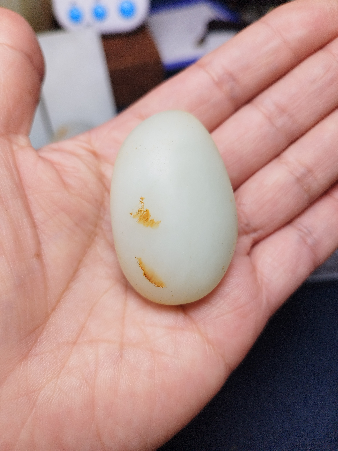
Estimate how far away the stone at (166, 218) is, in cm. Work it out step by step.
Edge pixels: (159, 112), (188, 303)
True span ~ 6.0 cm
Apparent span = sqrt((188 - 159)**2 + (303 - 112)**2) = 193 px
Focal length ~ 340 px
Distance = focal length * true span / apparent span = 340 * 6.0 / 193 = 10.6 cm
